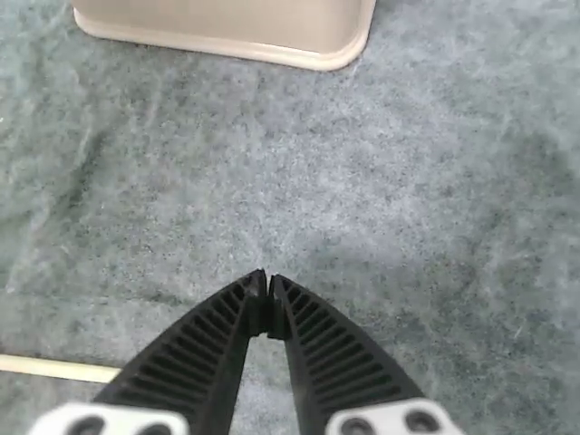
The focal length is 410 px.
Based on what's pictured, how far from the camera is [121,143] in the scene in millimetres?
181

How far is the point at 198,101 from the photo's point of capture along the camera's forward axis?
0.184 m

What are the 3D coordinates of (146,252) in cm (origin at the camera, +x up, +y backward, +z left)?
(-1.4, -16.6, 6.2)

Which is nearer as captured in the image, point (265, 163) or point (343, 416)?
point (343, 416)

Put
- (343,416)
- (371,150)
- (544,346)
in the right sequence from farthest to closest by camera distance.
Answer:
1. (371,150)
2. (544,346)
3. (343,416)

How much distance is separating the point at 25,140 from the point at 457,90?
7.57 inches

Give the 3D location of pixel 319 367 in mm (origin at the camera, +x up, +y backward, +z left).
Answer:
(-33, -91, -5)

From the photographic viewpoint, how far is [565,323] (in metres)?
0.142

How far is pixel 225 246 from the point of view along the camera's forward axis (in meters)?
0.164

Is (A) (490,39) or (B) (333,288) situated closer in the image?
(B) (333,288)

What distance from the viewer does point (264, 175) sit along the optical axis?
0.171 meters

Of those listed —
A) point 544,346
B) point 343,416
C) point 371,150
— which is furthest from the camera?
point 371,150

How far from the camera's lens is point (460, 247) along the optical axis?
154 millimetres

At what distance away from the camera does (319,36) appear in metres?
0.169

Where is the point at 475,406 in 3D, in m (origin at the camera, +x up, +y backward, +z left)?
(-0.063, -0.138, -0.059)

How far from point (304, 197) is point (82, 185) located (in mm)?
96

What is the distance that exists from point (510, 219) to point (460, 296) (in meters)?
0.035

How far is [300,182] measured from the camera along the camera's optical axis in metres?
0.169

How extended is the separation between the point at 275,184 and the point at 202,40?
0.250ft

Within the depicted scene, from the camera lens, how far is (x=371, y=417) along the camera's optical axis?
0.246ft

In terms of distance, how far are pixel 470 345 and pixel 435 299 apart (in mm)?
19

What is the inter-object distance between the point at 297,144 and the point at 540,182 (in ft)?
0.315

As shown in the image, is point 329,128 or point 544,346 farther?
point 329,128
